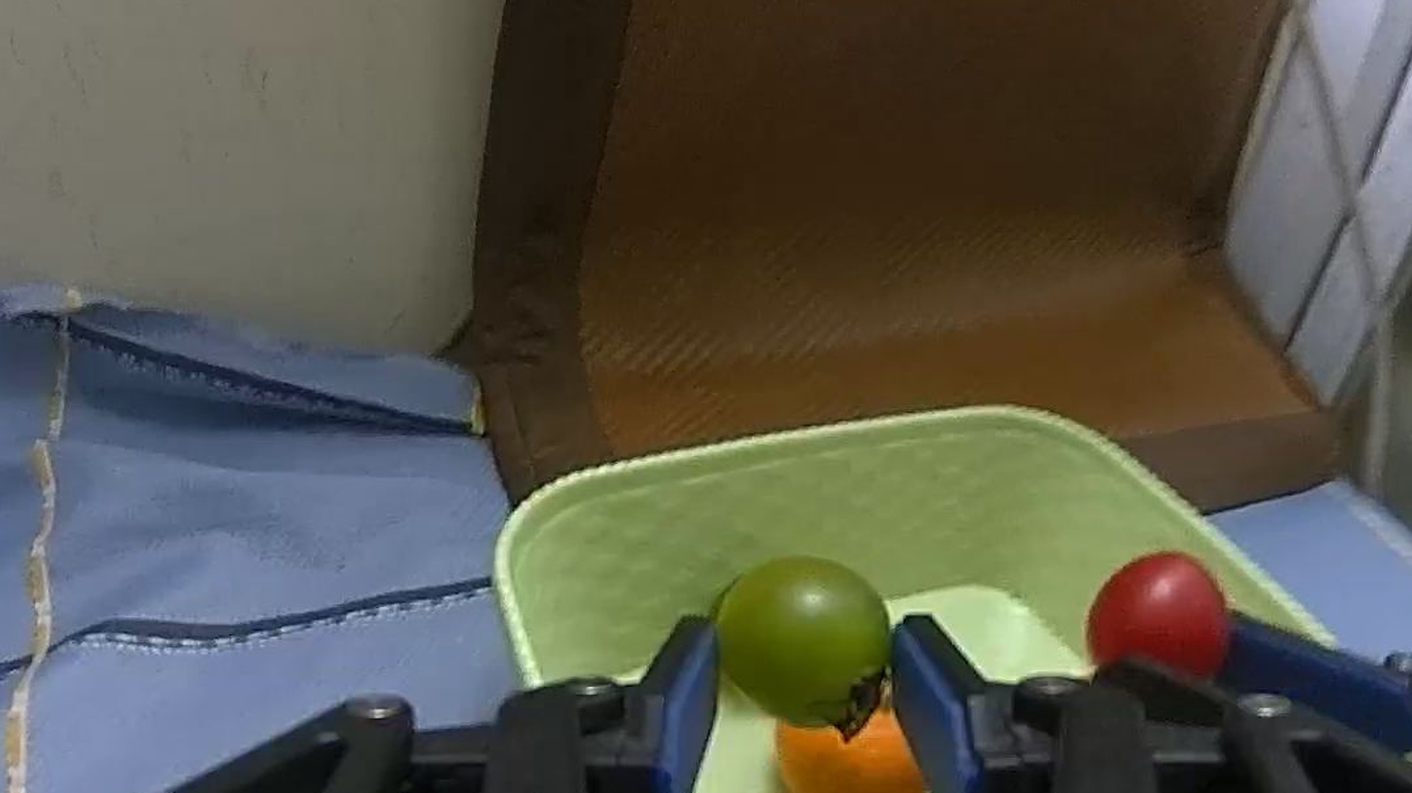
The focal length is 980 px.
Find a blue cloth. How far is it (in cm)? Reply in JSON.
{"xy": [75, 536], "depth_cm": 21.5}
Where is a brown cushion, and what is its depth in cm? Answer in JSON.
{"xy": [902, 64], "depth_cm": 33.7}
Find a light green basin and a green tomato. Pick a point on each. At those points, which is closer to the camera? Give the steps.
Light green basin: at (873, 490), depth ~ 26.3 cm
Green tomato: at (803, 650), depth ~ 14.6 cm
Comparison: 14.6 < 26.3
Closer to the camera: green tomato
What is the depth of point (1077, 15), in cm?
35.9
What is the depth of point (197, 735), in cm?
18.8
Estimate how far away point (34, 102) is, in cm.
21.7
